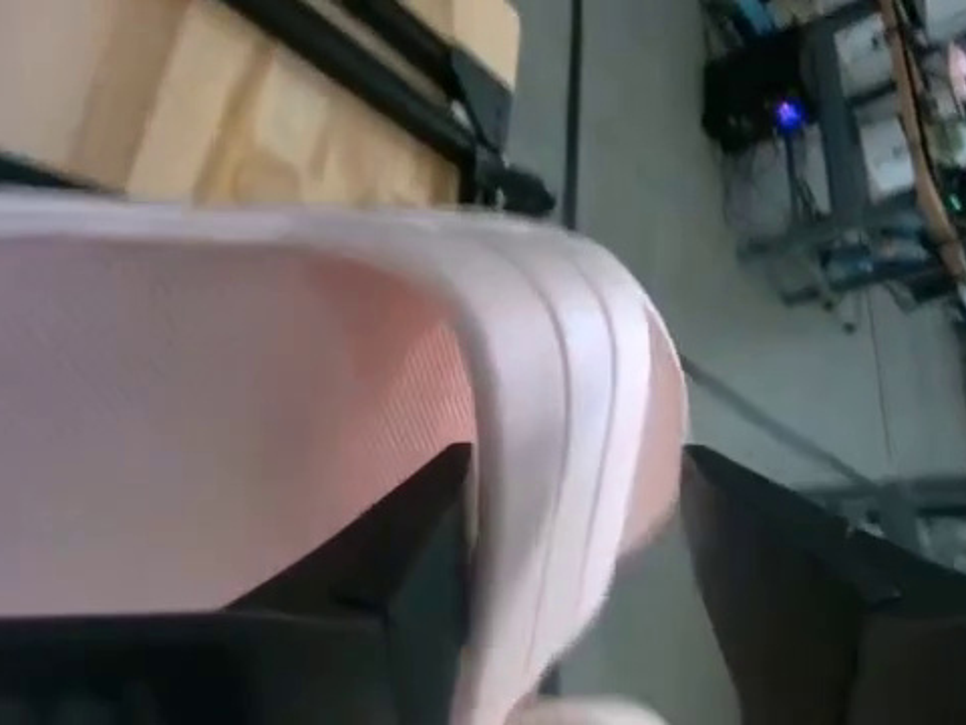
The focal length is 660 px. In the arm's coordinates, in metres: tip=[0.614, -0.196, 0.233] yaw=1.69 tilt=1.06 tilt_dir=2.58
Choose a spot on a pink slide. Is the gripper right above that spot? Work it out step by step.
Pink slide: pixel (129, 401)
Where the gripper would land: (573, 473)
Offset right in the image ~ -0.046 m
Offset up in the image ~ 0.022 m
Image right, in the arm's axes = (cos(yaw), sin(yaw)) = (cos(1.69), sin(1.69)) = (-0.119, 0.993)
Image up, in the arm's axes = (-sin(yaw), cos(yaw)) = (-0.993, -0.119)
Move = offset right * image right + offset up * image up = -0.046 * (-0.119, 0.993) + 0.022 * (-0.993, -0.119) = (-0.016, -0.048) m
Target = tip + move = (0.614, -0.196) + (-0.016, -0.048) = (0.598, -0.244) m
Distance to move = sqrt((-0.016)**2 + (-0.048)**2) = 0.051 m
Lined up (within 0.02 m)? 0.051 >= 0.02, so no
